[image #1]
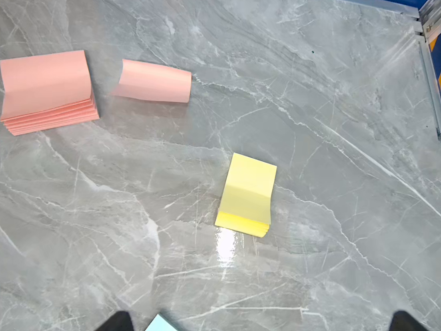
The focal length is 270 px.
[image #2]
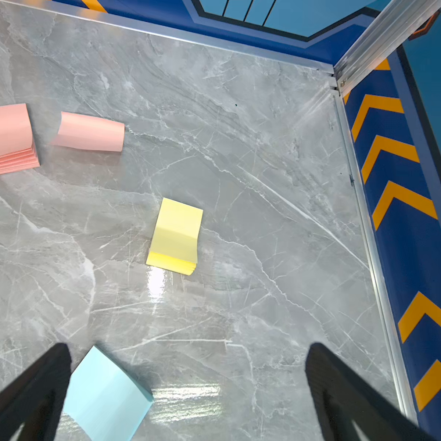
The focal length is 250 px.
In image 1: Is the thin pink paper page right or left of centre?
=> Left
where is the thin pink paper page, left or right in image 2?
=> Left
